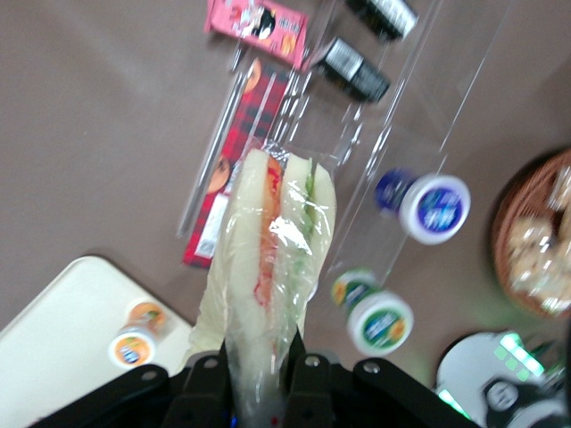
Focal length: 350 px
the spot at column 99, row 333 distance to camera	51.1 cm.
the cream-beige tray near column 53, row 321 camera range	49.5 cm.
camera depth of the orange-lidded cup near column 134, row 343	43.5 cm.
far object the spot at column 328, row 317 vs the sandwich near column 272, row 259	The spot at column 328, row 317.
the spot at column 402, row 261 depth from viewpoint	56.3 cm.
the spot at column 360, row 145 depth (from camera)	49.9 cm.
